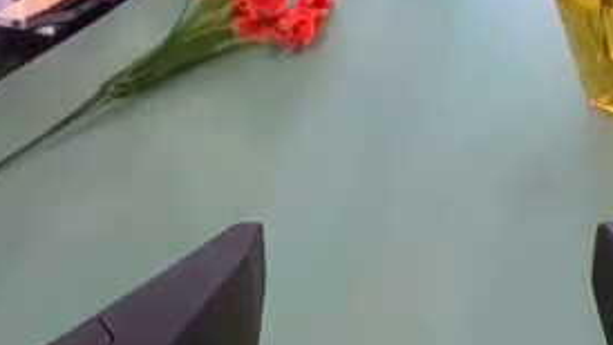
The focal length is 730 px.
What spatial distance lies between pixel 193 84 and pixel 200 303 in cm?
49.2

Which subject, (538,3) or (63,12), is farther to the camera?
(63,12)

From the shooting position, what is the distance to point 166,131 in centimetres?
53.6

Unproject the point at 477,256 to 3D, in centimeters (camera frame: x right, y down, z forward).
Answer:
(8.2, 4.0, 34.4)

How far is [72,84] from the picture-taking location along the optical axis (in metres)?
0.64

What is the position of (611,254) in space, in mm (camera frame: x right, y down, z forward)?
(43, 12, 100)

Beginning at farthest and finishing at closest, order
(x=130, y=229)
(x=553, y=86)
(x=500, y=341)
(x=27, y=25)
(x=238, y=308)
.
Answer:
(x=27, y=25)
(x=130, y=229)
(x=553, y=86)
(x=500, y=341)
(x=238, y=308)

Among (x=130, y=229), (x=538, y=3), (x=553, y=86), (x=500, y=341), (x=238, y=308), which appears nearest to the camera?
(x=238, y=308)

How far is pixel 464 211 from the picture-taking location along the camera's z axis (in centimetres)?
36.5

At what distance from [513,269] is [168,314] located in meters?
0.28

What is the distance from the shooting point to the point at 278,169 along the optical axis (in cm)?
45.3

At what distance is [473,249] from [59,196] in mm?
326

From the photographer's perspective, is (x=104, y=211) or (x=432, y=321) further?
(x=104, y=211)

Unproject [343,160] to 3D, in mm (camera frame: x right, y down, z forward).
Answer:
(23, -8, 430)

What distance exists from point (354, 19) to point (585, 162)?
0.22 meters

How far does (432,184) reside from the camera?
1.267 feet

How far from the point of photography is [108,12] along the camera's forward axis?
0.69m

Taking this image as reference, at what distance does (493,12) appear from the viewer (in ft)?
1.47

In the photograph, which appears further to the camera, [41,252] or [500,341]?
[41,252]

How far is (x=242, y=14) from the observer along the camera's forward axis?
54.2cm

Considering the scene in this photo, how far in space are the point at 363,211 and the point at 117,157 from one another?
222mm

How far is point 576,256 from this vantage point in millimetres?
319

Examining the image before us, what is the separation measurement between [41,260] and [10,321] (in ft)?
0.14
